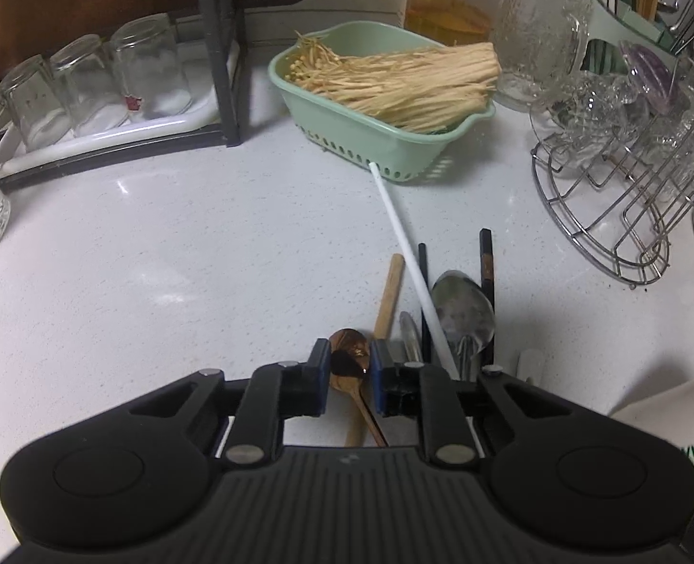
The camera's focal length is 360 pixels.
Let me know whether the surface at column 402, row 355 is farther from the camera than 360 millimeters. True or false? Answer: false
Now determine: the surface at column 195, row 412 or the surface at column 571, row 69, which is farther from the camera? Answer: Checking the surface at column 195, row 412 against the surface at column 571, row 69, the farther from the camera turns out to be the surface at column 571, row 69.
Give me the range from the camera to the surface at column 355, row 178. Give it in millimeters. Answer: The depth of the surface at column 355, row 178 is 243 millimeters.
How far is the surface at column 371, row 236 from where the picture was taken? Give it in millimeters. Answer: The surface at column 371, row 236 is at a depth of 222 millimeters.
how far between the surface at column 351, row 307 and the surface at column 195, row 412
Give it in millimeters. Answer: The surface at column 351, row 307 and the surface at column 195, row 412 are 136 millimeters apart.
